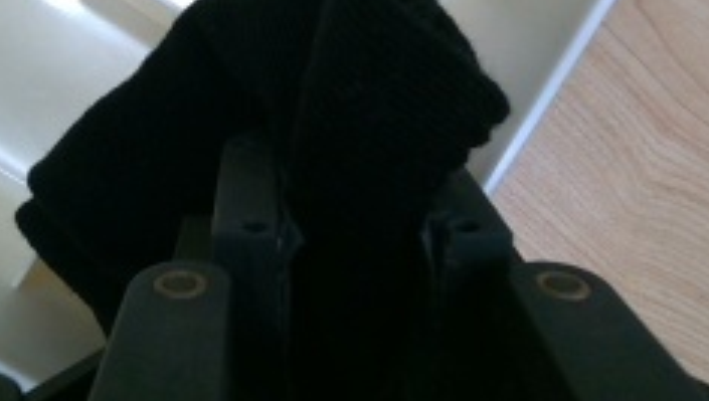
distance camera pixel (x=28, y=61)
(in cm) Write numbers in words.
sixteen centimetres

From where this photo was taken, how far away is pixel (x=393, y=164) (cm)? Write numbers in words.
eight centimetres

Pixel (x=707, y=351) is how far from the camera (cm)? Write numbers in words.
twenty-three centimetres

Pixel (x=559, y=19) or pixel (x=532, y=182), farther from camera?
pixel (x=532, y=182)

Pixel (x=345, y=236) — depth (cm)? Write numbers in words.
eight centimetres

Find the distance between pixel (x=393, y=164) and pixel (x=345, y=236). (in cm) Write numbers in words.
one centimetre

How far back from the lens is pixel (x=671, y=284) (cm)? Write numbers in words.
twenty-two centimetres

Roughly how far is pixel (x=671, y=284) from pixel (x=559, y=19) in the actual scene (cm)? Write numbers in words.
thirteen centimetres

